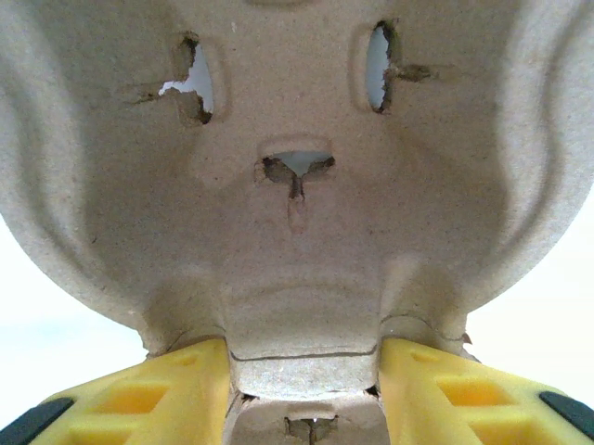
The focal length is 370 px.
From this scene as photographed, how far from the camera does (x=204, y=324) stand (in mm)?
90

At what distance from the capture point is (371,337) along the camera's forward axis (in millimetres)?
83

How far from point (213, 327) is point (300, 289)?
0.03m

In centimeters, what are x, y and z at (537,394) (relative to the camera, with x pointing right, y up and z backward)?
(4.2, -3.0, -6.3)

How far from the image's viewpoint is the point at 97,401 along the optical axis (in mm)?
63

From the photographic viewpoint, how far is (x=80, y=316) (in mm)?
151

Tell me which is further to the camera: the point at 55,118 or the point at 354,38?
the point at 354,38

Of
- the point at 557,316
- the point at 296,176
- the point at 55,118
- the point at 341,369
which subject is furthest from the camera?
the point at 557,316

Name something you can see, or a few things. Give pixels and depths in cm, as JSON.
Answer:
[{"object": "carrier", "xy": [297, 233], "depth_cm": 8.9}]

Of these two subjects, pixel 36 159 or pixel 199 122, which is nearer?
pixel 36 159

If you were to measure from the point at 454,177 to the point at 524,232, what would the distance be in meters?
0.02

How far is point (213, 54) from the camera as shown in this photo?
90 millimetres

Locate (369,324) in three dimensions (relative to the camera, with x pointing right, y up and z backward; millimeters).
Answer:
(16, -23, -83)

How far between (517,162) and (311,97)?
52 mm

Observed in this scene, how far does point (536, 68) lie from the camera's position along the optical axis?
6.0cm

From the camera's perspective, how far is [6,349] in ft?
0.52

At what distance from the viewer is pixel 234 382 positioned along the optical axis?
0.09 m

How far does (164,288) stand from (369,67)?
8.0 centimetres
